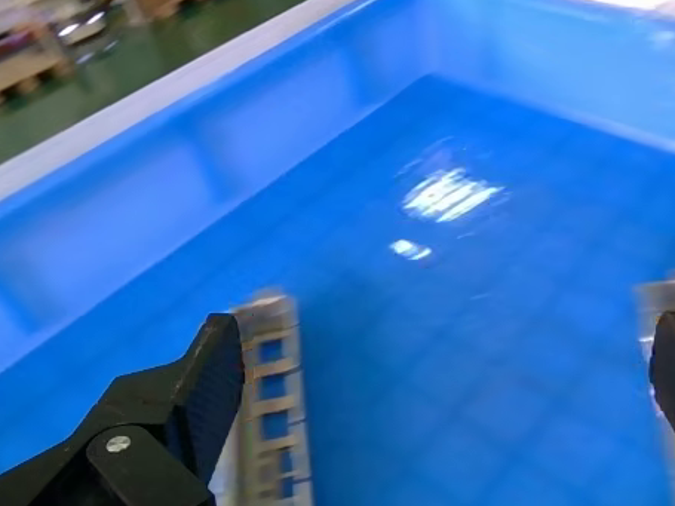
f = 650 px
Taking depth into account, what's the distance between the bar at x=275, y=426 and point x=159, y=254? Don't use digits.
one hundred sixty-eight millimetres
What's the distance to point x=413, y=221 from the camera position? Don't use digits.
four hundred fifteen millimetres
what is distance of the bar at x=275, y=426 to the camera
Don't use digits.
three hundred twelve millimetres
